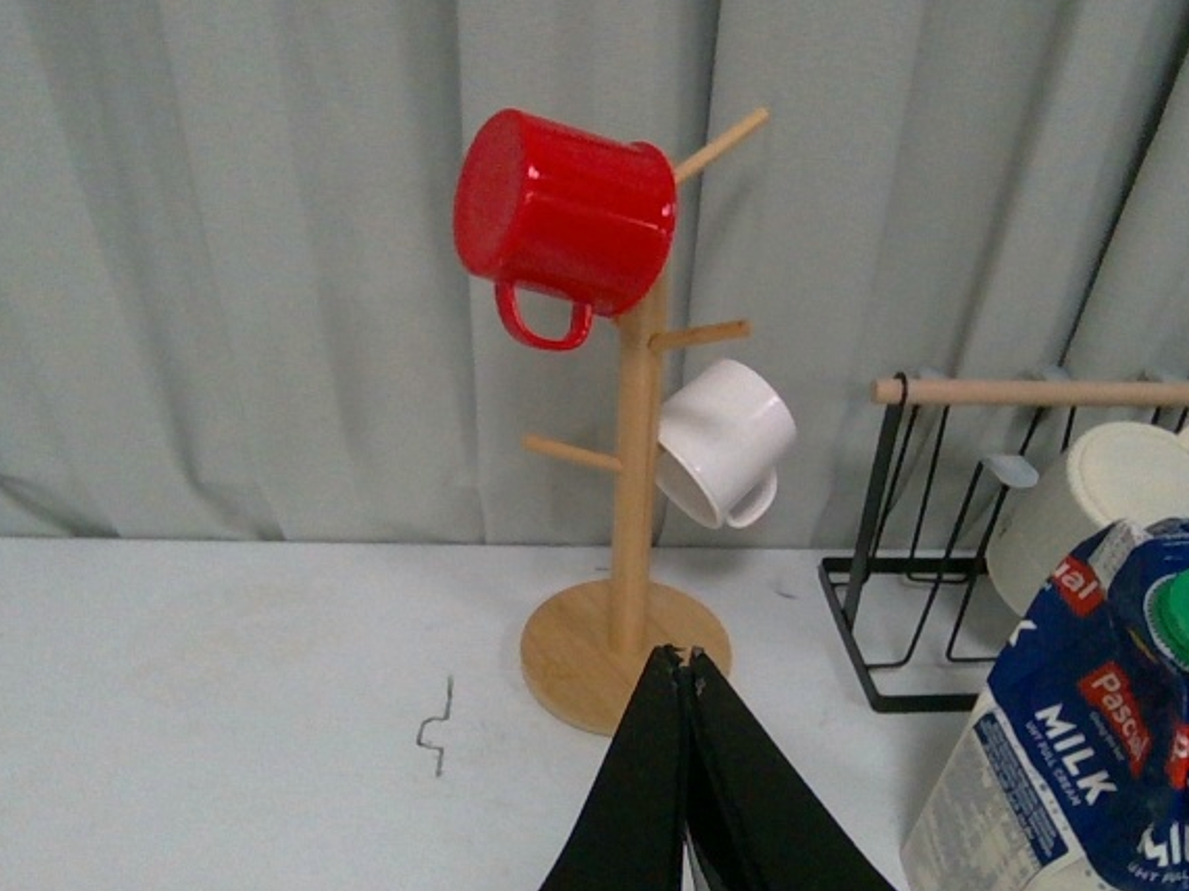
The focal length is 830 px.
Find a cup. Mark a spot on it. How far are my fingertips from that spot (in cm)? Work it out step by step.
Where the fingertips would meet: at (660, 654), depth: about 10.2 cm
Cup: at (561, 207), depth: about 31.6 cm
Ahead = object depth - fingertip depth = 31.6 - 10.2 = 21.4 cm
Right of the fingertips: about -1.9 cm
Down from the fingertips: about -12.5 cm
Total distance = sqrt(ahead^2 + right^2 + down^2) = sqrt(21.4^2 + (-1.9)^2 + (-12.5)^2) = 24.9 cm
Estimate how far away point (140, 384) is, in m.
0.50
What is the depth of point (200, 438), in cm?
53.6
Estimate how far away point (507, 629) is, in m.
0.53
